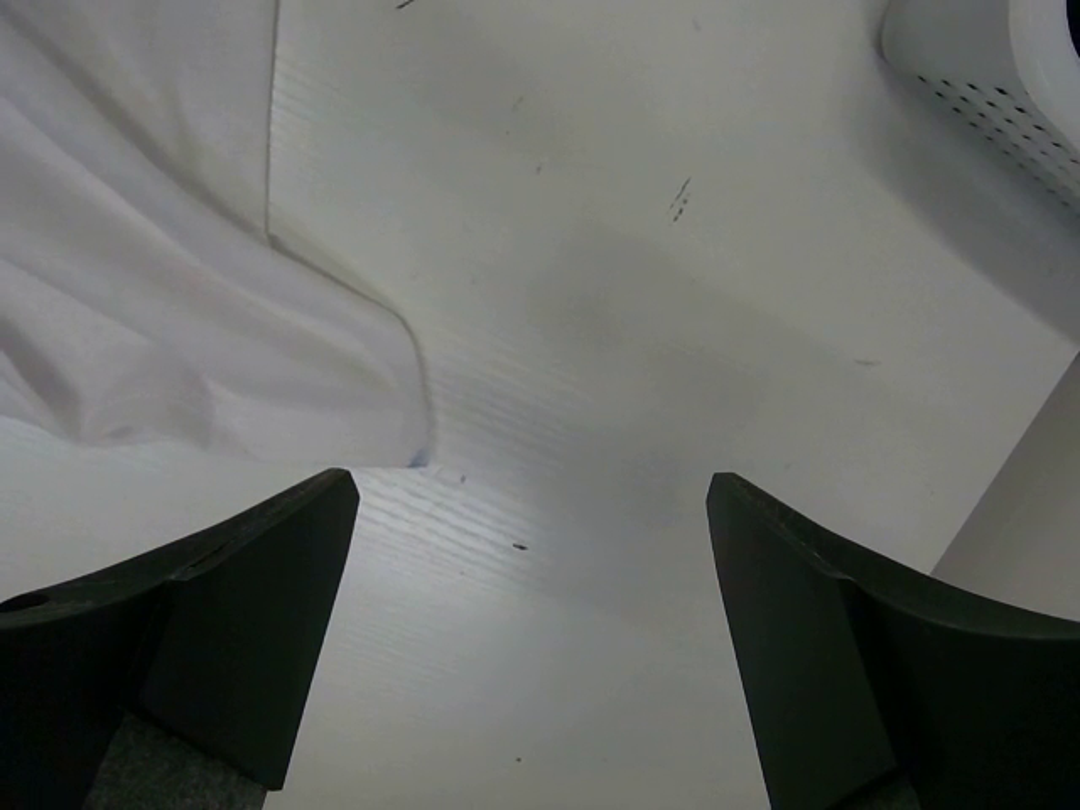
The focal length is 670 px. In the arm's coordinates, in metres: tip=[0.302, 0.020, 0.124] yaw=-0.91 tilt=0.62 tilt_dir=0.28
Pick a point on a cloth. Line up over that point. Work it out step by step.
Cloth: at (156, 321)
Going straight down, the gripper lands at: (465, 366)
Error right in the image ≈ -0.105 m
Error up in the image ≈ 0.023 m
Image right, in the arm's axes = (cos(yaw), sin(yaw)) = (cos(-0.91), sin(-0.91)) = (0.614, -0.790)
Image up, in the arm's axes = (-sin(yaw), cos(yaw)) = (0.790, 0.614)
Move = error right × image right + error up × image up = -0.105 × (0.614, -0.790) + 0.023 × (0.790, 0.614) = (-0.046, 0.097) m
Target = tip + move = (0.302, 0.020) + (-0.046, 0.097) = (0.256, 0.117) m
Distance to move = √((-0.046)² + 0.097²) = 0.107 m
Already lined up (within 0.02 m)? 0.107 ≥ 0.02, so no
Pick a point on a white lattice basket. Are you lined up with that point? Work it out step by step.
White lattice basket: at (957, 63)
Going straight down, the gripper lands at: (465, 366)
Error right in the image ≈ 0.154 m
Error up in the image ≈ 0.104 m
Image right, in the arm's axes = (cos(yaw), sin(yaw)) = (cos(-0.91), sin(-0.91)) = (0.614, -0.790)
Image up, in the arm's axes = (-sin(yaw), cos(yaw)) = (0.790, 0.614)
Move = error right × image right + error up × image up = 0.154 × (0.614, -0.790) + 0.104 × (0.790, 0.614) = (0.177, -0.058) m
Target = tip + move = (0.302, 0.020) + (0.177, -0.058) = (0.479, -0.038) m
Distance to move = √(0.177² + (-0.058)²) = 0.186 m
Lined up (within 0.02 m)? 0.186 ≥ 0.02, so no
